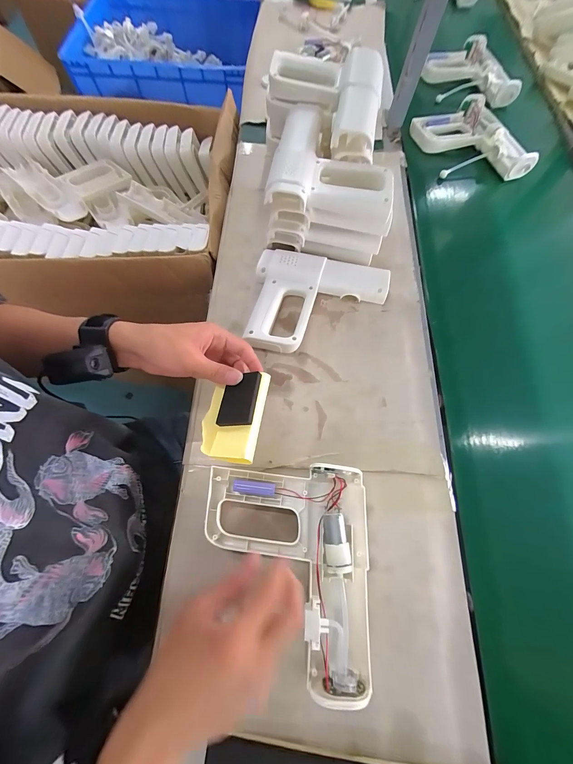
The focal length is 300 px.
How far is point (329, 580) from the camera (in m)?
0.306
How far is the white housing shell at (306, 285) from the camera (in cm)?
46.9
